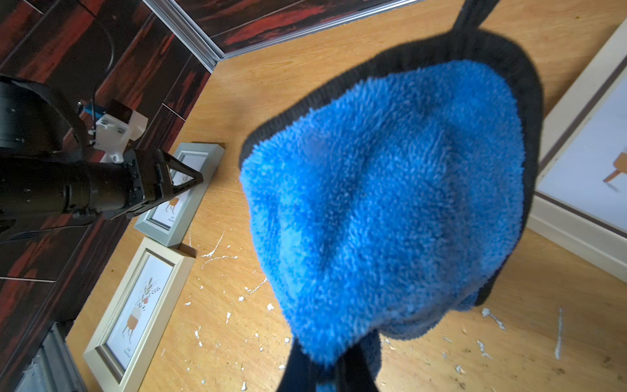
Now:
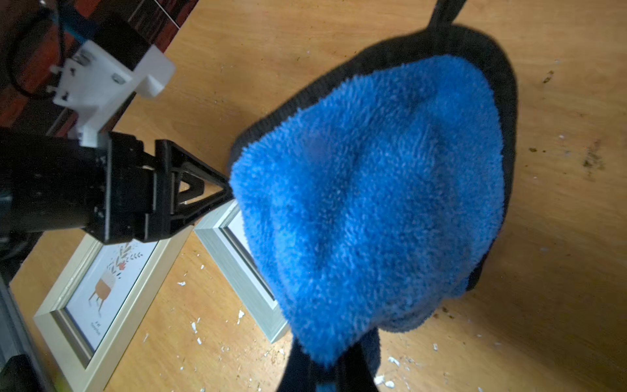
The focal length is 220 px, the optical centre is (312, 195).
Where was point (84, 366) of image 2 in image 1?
[118, 382]
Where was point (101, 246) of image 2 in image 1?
[131, 290]
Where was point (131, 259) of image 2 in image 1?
[152, 293]
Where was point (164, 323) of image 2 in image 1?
[175, 337]
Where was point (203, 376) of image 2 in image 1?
[203, 370]
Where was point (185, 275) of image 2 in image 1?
[190, 297]
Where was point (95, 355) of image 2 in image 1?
[126, 372]
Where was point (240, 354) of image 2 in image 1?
[229, 346]
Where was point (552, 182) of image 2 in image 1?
hidden
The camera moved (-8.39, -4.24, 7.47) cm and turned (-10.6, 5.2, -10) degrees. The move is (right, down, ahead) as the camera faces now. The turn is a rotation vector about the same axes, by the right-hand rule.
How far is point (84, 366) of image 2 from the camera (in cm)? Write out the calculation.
Same point in image 1: (118, 382)
Lens distortion: small, but non-square pixels can throw off triangulation
Depth by eye ≈ 25.3 cm
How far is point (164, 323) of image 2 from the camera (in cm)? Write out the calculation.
Same point in image 1: (175, 337)
Lens distortion: small, but non-square pixels can throw off triangulation
Depth by eye ≈ 24.8 cm
